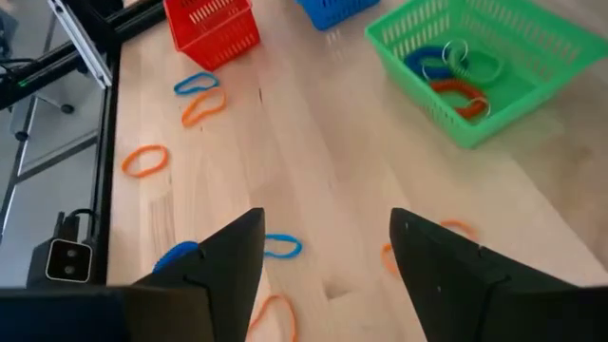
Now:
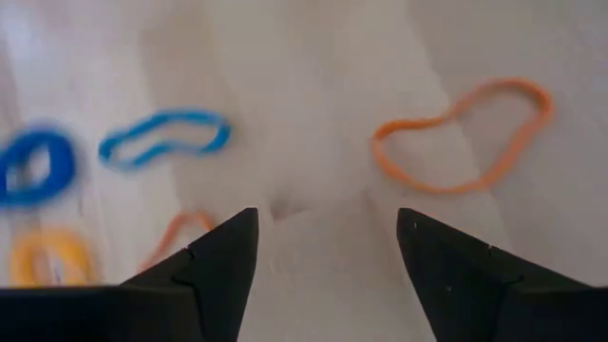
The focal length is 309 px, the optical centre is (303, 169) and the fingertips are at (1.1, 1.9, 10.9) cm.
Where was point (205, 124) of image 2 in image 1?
[288, 241]
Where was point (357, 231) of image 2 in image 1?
[377, 305]
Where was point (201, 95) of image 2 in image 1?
[286, 225]
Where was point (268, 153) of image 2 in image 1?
[324, 258]
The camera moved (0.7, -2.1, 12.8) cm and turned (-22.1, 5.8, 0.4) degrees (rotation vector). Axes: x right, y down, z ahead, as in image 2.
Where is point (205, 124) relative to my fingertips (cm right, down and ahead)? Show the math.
In image 1: (288, 241)
Lens distortion: small
Without the rotation = (288, 241) rotated by (22.1, -5.8, -0.4) degrees = (257, 120)
Shift in x = 257 − 205 = 52 px
Pixels from centre = 257 − 303 = -46 px
Depth = (focal length × move right − pixels from centre × move ahead) ÷ shift = (309 × 0.7 − (-46) × 12.8) ÷ 52 = (216.3 − (-588.8)) ÷ 52 = 805.1 ÷ 52 = 15.5 cm
Right of the camera = (x − centre x) × depth ÷ focal length = (205 − 303) × 15.5 ÷ 309 = -4.9 cm
Down from the camera = (y − centre y) × depth ÷ focal length = (124 − 169) × 15.5 ÷ 309 = -2.3 cm
From the fingertips = (right, down, depth) − fingertips = (-4.9, -2.3, 15.5) − (1.1, 1.9, 10.9) = (-6.0, -4.2, 4.6) cm
Between the fingers? no
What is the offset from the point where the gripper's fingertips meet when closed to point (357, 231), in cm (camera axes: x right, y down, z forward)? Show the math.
In image 1: (377, 305)
Lens distortion: small
Without the rotation = (377, 305) rotated by (22.1, -5.8, -0.4) degrees = (340, 176)
Shift in y = 176 − 231 = -55 px
Pixels from centre = 176 − 169 = 7 px
Depth = (focal length × move down − pixels from centre × move ahead) ÷ shift = (309 × (-2.1) − 7 × 12.8) ÷ (-55) = (-648.9 − 89.6) ÷ (-55) = -738.5 ÷ (-55) = 13.4 cm
Right of the camera = (x − centre x) × depth ÷ focal length = (357 − 303) × 13.4 ÷ 309 = 2.3 cm
Down from the camera = (y − centre y) × depth ÷ focal length = (231 − 169) × 13.4 ÷ 309 = 2.7 cm
From the fingertips = (right, down, depth) − fingertips = (2.3, 2.7, 13.4) − (1.1, 1.9, 10.9) = (1.2, 0.8, 2.5) cm
Between the fingers? no
